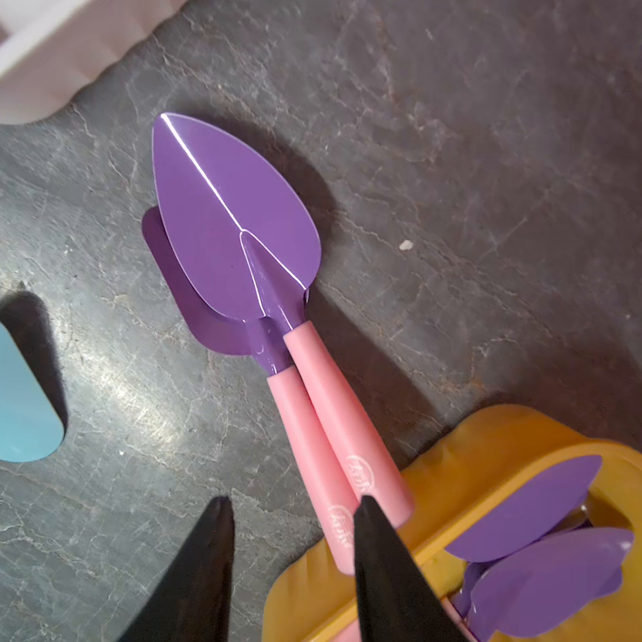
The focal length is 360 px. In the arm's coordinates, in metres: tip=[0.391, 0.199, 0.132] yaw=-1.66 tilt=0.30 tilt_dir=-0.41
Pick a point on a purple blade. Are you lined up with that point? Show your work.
Purple blade: at (240, 228)
Spot straight below the gripper: (273, 380)
Error right in the picture ≈ -0.017 m
Error up in the picture ≈ 0.074 m
Picture right, in the arm's axes = (cos(yaw), sin(yaw)) = (cos(-1.66), sin(-1.66)) = (-0.089, -0.996)
Picture up, in the arm's axes = (-sin(yaw), cos(yaw)) = (0.996, -0.089)
Move = error right × picture right + error up × picture up = -0.017 × (-0.089, -0.996) + 0.074 × (0.996, -0.089) = (0.075, 0.010) m
Target = tip + move = (0.391, 0.199) + (0.075, 0.010) = (0.466, 0.209) m
Length of the move = √(0.075² + 0.010²) = 0.076 m
Lined up (within 0.02 m)? 0.076 ≥ 0.02, so no
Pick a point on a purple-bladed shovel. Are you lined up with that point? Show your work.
Purple-bladed shovel: at (226, 335)
Spot straight below the gripper: (273, 380)
Error right in the picture ≈ -0.025 m
Error up in the picture ≈ 0.020 m
Picture right, in the arm's axes = (cos(yaw), sin(yaw)) = (cos(-1.66), sin(-1.66)) = (-0.089, -0.996)
Picture up, in the arm's axes = (-sin(yaw), cos(yaw)) = (0.996, -0.089)
Move = error right × picture right + error up × picture up = -0.025 × (-0.089, -0.996) + 0.020 × (0.996, -0.089) = (0.022, 0.023) m
Target = tip + move = (0.391, 0.199) + (0.022, 0.023) = (0.413, 0.222) m
Length of the move = √(0.022² + 0.023²) = 0.032 m
Lined up (within 0.02 m)? 0.032 ≥ 0.02, so no
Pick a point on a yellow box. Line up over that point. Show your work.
Yellow box: at (507, 442)
Spot straight below the gripper: (273, 380)
Error right in the picture ≈ 0.119 m
Error up in the picture ≈ -0.026 m
Picture right, in the arm's axes = (cos(yaw), sin(yaw)) = (cos(-1.66), sin(-1.66)) = (-0.089, -0.996)
Picture up, in the arm's axes = (-sin(yaw), cos(yaw)) = (0.996, -0.089)
Move = error right × picture right + error up × picture up = 0.119 × (-0.089, -0.996) + (-0.026) × (0.996, -0.089) = (-0.036, -0.116) m
Target = tip + move = (0.391, 0.199) + (-0.036, -0.116) = (0.355, 0.083) m
Length of the move = √((-0.036)² + (-0.116)²) = 0.121 m
Lined up before the move (within 0.02 m)? 0.121 ≥ 0.02, so no
